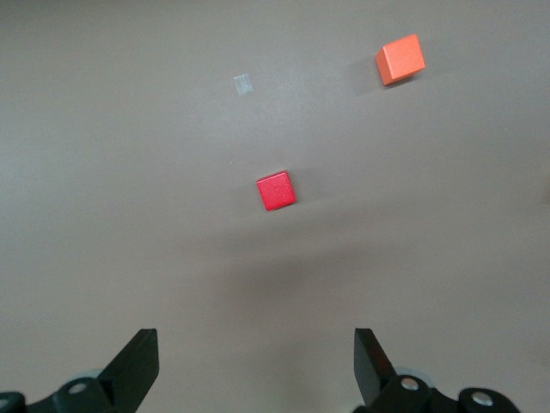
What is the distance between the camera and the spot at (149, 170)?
The spot at (149, 170) sits about 56.6 cm away.

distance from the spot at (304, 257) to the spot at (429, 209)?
Straight line: 22.6 cm.

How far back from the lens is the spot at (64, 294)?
Somewhere near 61.3 cm.

